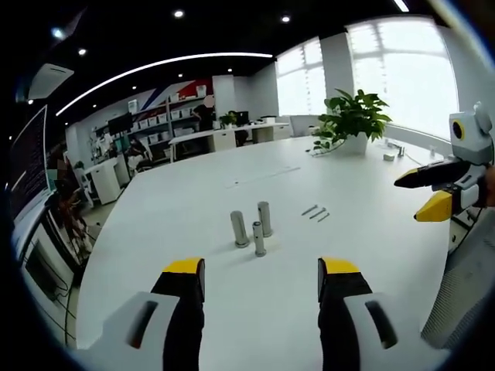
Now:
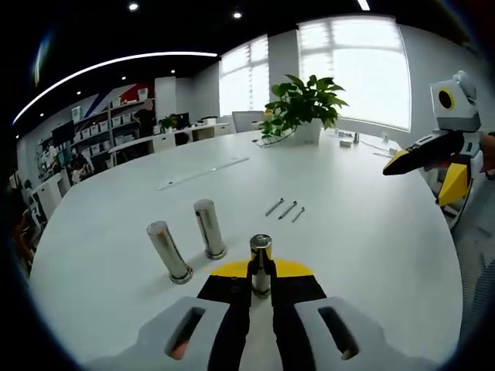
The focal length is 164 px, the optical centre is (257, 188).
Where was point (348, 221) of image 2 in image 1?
[358, 227]
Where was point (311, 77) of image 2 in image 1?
[359, 91]
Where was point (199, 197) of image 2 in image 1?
[258, 196]
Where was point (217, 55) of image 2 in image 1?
[273, 56]
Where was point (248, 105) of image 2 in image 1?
[306, 107]
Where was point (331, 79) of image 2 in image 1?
[376, 94]
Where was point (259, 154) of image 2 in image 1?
[311, 163]
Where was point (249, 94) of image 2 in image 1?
[307, 96]
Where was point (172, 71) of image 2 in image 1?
[229, 70]
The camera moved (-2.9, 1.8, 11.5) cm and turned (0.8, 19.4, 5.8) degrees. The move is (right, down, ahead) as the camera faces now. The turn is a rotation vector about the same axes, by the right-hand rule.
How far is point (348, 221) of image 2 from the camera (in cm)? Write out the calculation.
In image 1: (358, 227)
Lens distortion: too large to triangulate
Depth ~ 21.2 cm
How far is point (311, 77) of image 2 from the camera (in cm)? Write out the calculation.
In image 1: (359, 91)
Lens distortion: too large to triangulate
Depth ~ 66.5 cm
